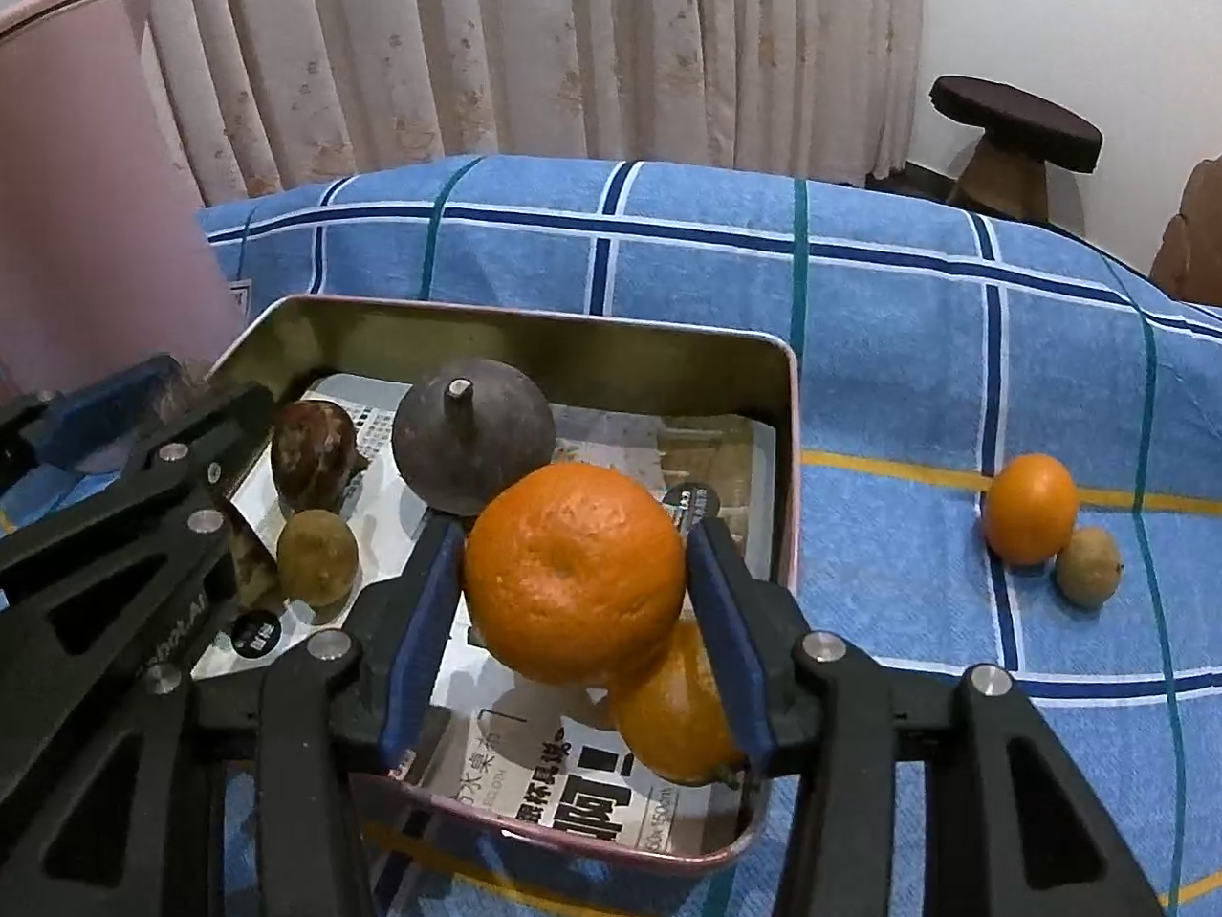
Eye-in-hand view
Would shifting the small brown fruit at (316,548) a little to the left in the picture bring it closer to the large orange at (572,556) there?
No.
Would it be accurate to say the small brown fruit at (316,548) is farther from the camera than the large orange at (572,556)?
Yes.
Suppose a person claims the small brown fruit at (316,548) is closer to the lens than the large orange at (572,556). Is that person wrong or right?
Wrong.
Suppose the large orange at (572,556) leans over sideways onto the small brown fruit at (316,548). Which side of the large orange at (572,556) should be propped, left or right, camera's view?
Left.
